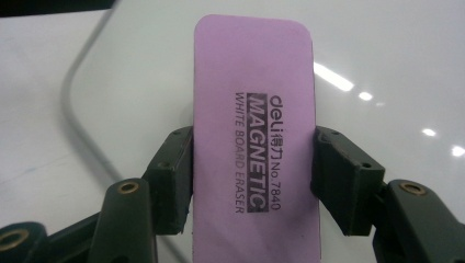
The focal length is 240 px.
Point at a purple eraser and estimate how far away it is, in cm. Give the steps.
Pixel: (257, 216)
Opposite edges: (194, 139), (312, 139)
Apparent size = 312 - 194 = 118 px
True size ≈ 4.4 cm
Distance from the camera = focal length × true size / apparent size = 240 × 4.4 / 118 = 8.9 cm
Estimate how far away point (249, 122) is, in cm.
8.7
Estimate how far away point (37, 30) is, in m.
0.296
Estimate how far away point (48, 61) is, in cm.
26.2
